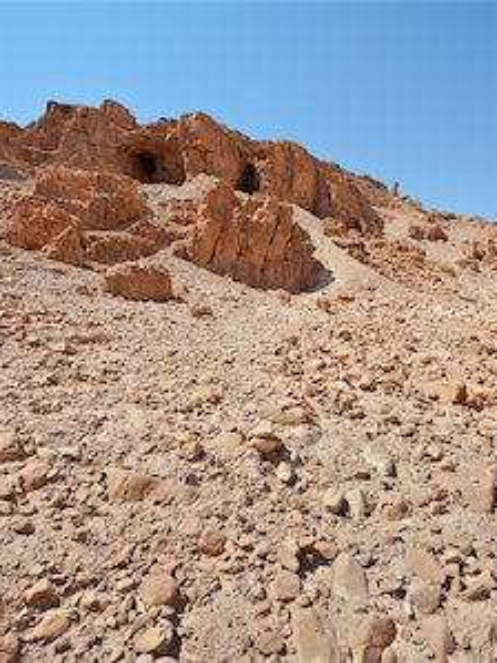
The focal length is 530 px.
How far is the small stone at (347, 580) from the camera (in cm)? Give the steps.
Edges: (348, 554), (350, 605)
True size ≈ 33.3 cm
Apparent size = sqrt((350 - 348)^2 + (605 - 554)^2) = 51 px
Depth = focal length * true size / apparent size = 530 * 33.3 / 51 = 346.1 cm
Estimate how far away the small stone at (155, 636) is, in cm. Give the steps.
Edges: (133, 640), (177, 640)
True size ≈ 24.2 cm
Apparent size = 177 - 133 = 44 px
Depth = focal length * true size / apparent size = 530 * 24.2 / 44 = 291.5 cm
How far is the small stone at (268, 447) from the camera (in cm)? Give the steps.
Edges: (247, 444), (284, 446)
True size ≈ 31.9 cm
Apparent size = sqrt((284 - 247)^2 + (446 - 444)^2) = 37 px
Depth = focal length * true size / apparent size = 530 * 31.9 / 37 = 456.9 cm
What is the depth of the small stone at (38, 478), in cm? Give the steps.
Edges: (19, 486), (52, 465)
True size ≈ 28.4 cm
Apparent size = sqrt((52 - 19)^2 + (486 - 465)^2) = 39 px
Depth = focal length * true size / apparent size = 530 * 28.4 / 39 = 385.9 cm
